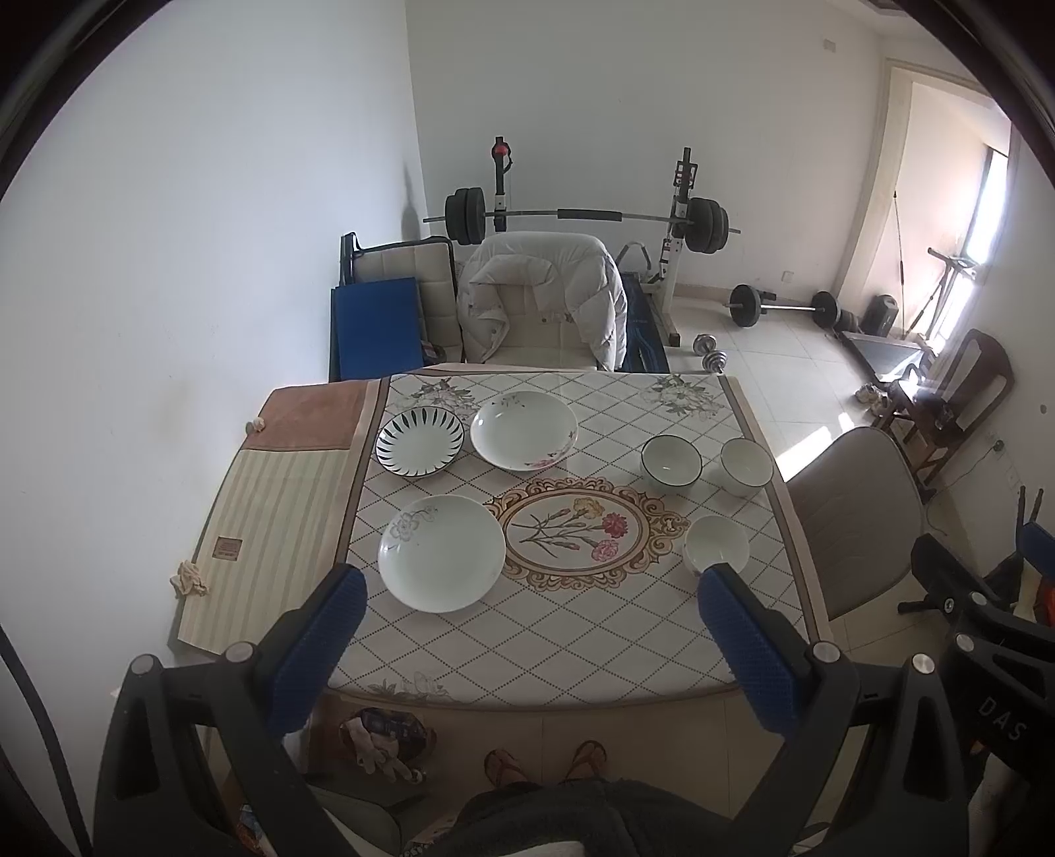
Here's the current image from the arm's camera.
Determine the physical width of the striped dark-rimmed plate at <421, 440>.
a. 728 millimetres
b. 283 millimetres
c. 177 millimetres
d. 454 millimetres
c.
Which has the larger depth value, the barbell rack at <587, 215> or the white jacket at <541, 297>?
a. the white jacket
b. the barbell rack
b.
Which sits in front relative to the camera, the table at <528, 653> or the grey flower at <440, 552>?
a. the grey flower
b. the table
b.
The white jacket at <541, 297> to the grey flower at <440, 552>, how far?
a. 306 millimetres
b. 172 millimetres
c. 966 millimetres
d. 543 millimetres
c.
